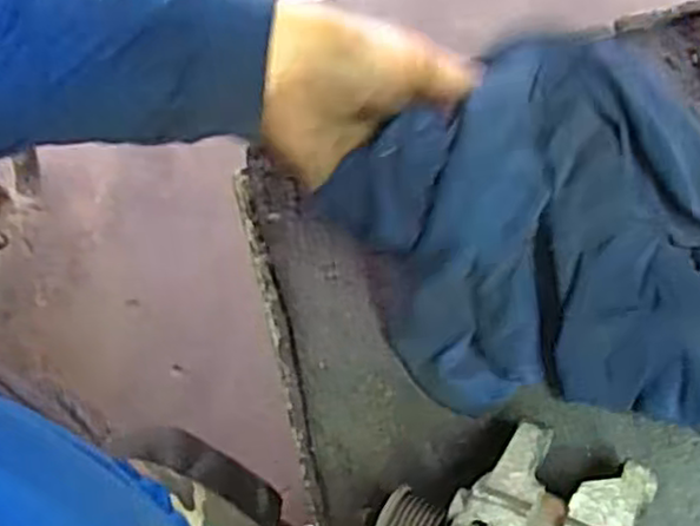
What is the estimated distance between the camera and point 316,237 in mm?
585

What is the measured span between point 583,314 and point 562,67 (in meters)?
0.138

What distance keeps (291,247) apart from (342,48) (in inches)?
7.75

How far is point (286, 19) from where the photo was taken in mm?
413

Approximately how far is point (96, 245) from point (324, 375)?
3.791 feet

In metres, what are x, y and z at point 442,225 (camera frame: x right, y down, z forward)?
(0.052, -0.019, 0.440)

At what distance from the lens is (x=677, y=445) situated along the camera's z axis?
46.8 centimetres

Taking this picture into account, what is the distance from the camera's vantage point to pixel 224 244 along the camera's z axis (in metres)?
1.521

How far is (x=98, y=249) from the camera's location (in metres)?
1.605

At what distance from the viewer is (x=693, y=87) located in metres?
0.555

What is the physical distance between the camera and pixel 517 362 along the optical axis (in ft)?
1.621

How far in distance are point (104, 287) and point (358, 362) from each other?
1.116m

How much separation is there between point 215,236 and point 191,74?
113.9 centimetres

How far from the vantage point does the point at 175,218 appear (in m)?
1.577

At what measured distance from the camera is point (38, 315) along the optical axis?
1.570 m

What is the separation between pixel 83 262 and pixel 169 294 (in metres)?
0.183

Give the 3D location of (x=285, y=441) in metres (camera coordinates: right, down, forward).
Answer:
(-0.106, 0.310, 1.392)

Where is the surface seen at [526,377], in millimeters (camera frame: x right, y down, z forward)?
(112, 73, 495)

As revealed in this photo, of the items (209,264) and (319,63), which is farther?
(209,264)

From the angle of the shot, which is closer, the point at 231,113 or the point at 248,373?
the point at 231,113
